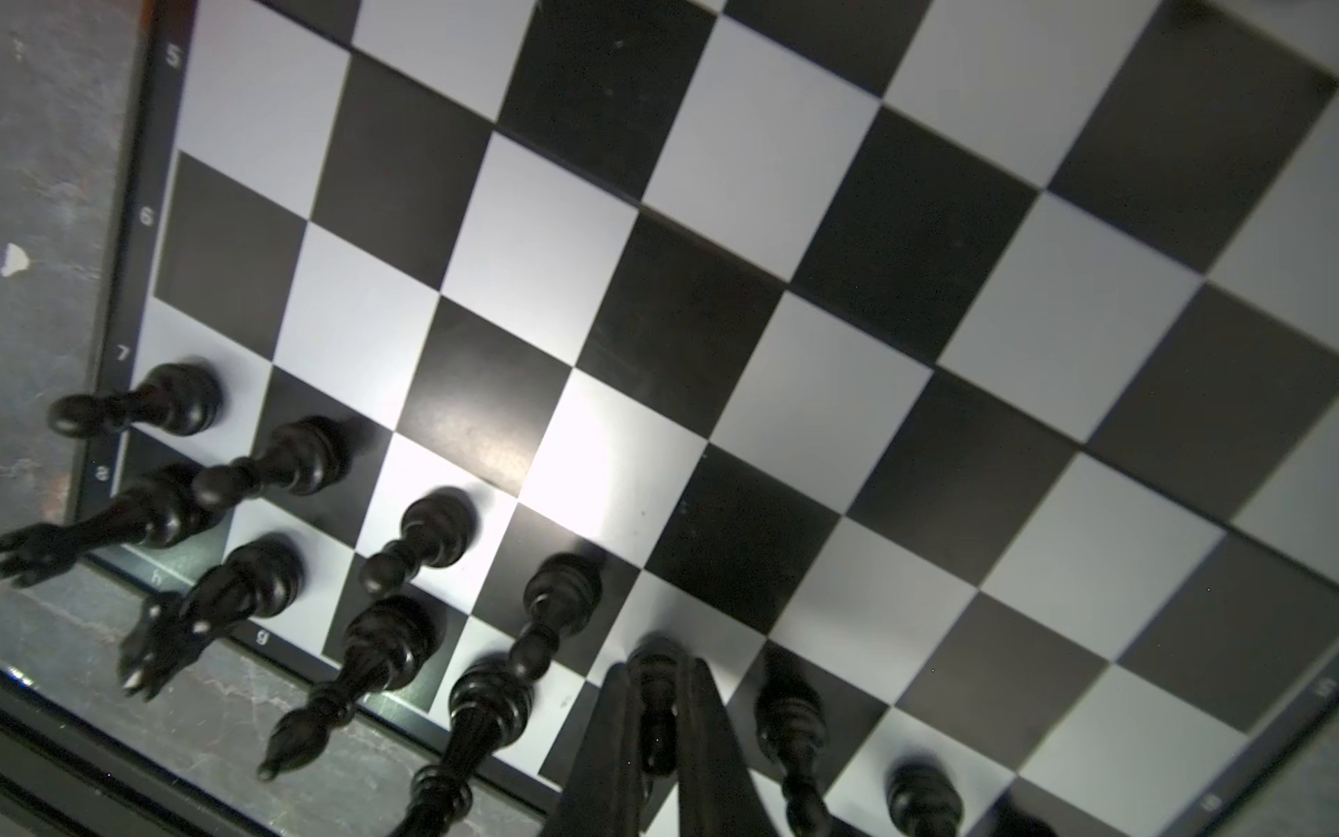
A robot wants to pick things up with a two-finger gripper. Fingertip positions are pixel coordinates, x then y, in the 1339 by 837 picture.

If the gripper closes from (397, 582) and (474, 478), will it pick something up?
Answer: Yes

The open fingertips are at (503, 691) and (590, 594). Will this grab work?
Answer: No

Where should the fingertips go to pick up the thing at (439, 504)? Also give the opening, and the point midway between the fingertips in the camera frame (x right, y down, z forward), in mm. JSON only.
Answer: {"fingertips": [[384, 601], [486, 454]], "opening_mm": 44, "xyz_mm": [-48, 24, 103]}

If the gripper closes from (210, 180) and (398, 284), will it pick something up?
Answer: No

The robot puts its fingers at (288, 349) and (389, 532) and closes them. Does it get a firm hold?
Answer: No

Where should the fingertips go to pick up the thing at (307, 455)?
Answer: [[249, 369], [342, 550]]

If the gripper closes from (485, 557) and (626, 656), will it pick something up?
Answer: Yes

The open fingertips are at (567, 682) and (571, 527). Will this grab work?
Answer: Yes

